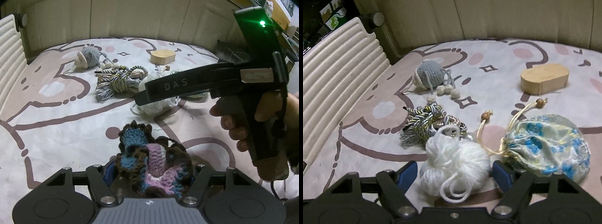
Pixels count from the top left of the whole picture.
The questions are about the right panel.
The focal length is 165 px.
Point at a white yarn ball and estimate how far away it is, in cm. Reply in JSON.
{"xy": [453, 163], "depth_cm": 11.7}
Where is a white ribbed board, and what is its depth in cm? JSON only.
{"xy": [326, 93], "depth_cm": 29.9}
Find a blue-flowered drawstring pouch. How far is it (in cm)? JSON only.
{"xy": [548, 144], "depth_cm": 13.2}
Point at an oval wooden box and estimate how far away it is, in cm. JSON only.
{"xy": [544, 78], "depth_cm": 21.1}
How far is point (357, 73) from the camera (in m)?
0.369
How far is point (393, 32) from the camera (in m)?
0.473
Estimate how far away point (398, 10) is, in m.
0.401
